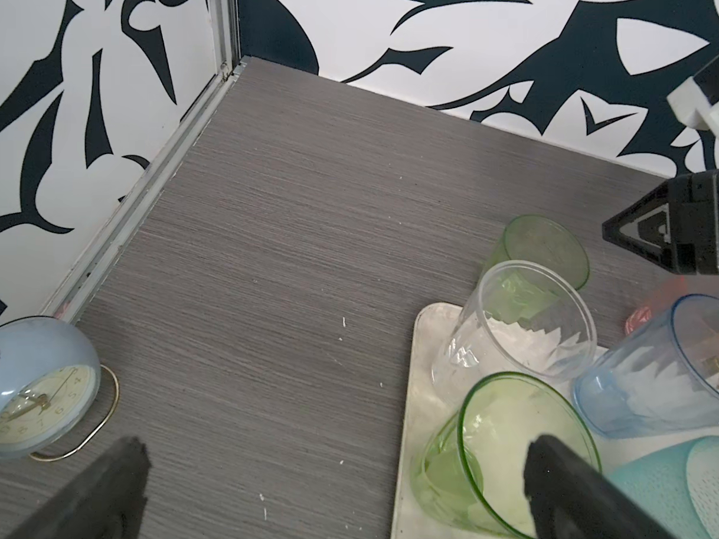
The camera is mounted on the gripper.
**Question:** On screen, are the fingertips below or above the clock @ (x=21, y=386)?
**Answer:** below

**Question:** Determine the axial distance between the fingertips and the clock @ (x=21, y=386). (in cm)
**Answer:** 12.4 cm

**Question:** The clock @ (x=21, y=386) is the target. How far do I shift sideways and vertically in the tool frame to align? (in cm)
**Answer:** 19.8 cm left, 10.7 cm down

